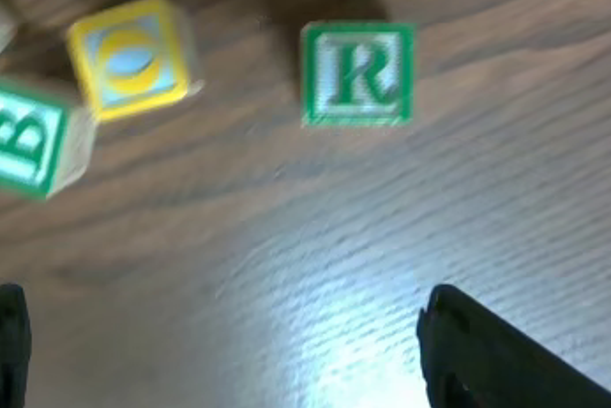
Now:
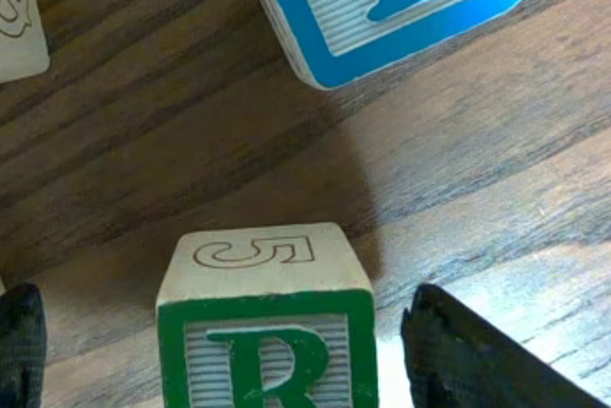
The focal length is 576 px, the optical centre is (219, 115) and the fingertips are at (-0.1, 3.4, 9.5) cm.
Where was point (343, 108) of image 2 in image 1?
out of view
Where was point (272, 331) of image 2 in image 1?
[362, 41]
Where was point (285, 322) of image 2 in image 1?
[370, 35]
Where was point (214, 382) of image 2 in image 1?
[329, 69]
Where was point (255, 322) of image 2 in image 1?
[354, 36]
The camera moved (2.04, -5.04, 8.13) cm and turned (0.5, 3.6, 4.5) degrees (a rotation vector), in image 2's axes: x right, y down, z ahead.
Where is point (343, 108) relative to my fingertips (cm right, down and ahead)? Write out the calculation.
Same point in image 1: out of view, so can't triangulate
Depth by eye ~ 10.4 cm
Right of the camera = (x - centre x) * depth / focal length = (343 - 219) * 10.4 / 576 = 2.2 cm
Down from the camera = (y - centre y) * depth / focal length = (108 - 115) * 10.4 / 576 = -0.1 cm
Offset = (right, down, depth) - fingertips = (2.2, -0.1, 10.4) - (-0.1, 3.4, 9.5) = (2.3, -3.5, 0.9) cm
Between the fingers? no
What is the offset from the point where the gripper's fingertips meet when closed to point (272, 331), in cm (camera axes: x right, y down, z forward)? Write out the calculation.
Same point in image 1: (362, 41)
Lens distortion: small
With the camera's turn undone = (362, 41) rotated by (-0.5, -3.6, -4.5) degrees = (318, 38)
Parallax in y = 38 - 331 = -293 px
Pixels from centre = 38 - 115 = -77 px
Depth = (focal length * move down - pixels from centre * move ahead) / parallax = (576 * (-5.04) - (-77) * 8.13) / (-293) = (-2903.04 - (-626.01)) / (-293) = -2277.03 / (-293) = 7.8 cm
Right of the camera = (x - centre x) * depth / focal length = (272 - 219) * 7.8 / 576 = 0.7 cm
Down from the camera = (y - centre y) * depth / focal length = (331 - 115) * 7.8 / 576 = 2.9 cm
Offset = (right, down, depth) - fingertips = (0.7, 2.9, 7.8) - (-0.1, 3.4, 9.5) = (0.8, -0.5, -1.7) cm
Between the fingers? maybe
